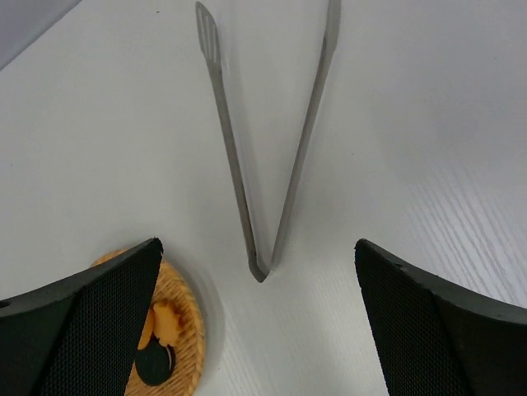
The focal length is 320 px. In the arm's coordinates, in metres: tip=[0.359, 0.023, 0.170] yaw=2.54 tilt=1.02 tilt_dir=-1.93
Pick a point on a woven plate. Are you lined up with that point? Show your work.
Woven plate: pixel (170, 286)
Where the gripper would land if lowered vertically: (320, 239)
Gap right in the image ≈ -0.152 m
Gap up in the image ≈ -0.049 m
Image right, in the arm's axes = (cos(yaw), sin(yaw)) = (cos(2.54), sin(2.54)) = (-0.824, 0.566)
Image up, in the arm's axes = (-sin(yaw), cos(yaw)) = (-0.566, -0.824)
Move = gap right × image right + gap up × image up = -0.152 × (-0.824, 0.566) + (-0.049) × (-0.566, -0.824) = (0.153, -0.046) m
Target = tip + move = (0.359, 0.023) + (0.153, -0.046) = (0.512, -0.023) m
Distance to move = √(0.153² + (-0.046)²) = 0.160 m
Lined up (within 0.02 m)? 0.160 ≥ 0.02, so no
